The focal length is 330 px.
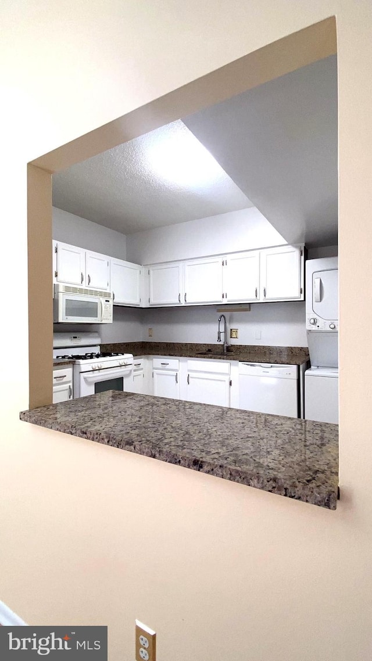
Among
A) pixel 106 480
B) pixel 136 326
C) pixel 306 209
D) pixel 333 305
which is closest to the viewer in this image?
pixel 106 480

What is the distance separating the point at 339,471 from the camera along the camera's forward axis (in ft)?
2.03

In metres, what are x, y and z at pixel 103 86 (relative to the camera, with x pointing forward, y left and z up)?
(0.98, 0.24, 0.72)

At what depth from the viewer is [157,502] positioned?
0.90m

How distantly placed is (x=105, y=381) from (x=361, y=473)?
3277mm

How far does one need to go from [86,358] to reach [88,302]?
615 millimetres

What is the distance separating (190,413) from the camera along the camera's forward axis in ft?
3.56

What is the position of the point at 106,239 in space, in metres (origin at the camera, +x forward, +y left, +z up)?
(4.61, 1.12, 1.27)

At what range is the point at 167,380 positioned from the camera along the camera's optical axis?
14.1 ft

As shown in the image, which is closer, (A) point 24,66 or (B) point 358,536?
(B) point 358,536

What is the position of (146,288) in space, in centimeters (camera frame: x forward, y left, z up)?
(477, 58, 61)

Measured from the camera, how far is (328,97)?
1223 millimetres

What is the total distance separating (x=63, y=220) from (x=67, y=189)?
684 millimetres

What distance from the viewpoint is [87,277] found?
3.79m

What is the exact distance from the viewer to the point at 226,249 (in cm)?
403

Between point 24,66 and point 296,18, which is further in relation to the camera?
point 24,66

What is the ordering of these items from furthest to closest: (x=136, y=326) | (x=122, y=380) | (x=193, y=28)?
(x=136, y=326)
(x=122, y=380)
(x=193, y=28)

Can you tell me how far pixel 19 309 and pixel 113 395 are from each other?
50 cm

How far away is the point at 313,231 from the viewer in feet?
10.2

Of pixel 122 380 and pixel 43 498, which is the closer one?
pixel 43 498

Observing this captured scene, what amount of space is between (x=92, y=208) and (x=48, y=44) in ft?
9.24

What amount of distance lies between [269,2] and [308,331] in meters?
2.94

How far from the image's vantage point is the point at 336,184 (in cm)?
207
